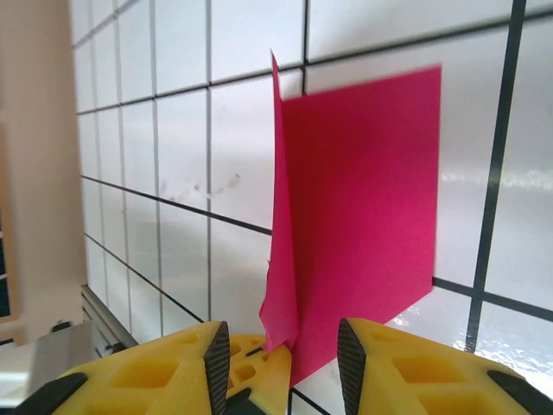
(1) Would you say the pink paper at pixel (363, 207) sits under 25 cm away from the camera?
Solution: yes
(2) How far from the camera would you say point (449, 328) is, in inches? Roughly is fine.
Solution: 6 in
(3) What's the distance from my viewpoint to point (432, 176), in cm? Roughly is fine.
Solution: 14 cm
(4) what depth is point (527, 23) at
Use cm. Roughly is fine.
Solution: 11 cm
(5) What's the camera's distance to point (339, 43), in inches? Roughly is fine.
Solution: 7 in
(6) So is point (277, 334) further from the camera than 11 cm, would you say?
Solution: yes
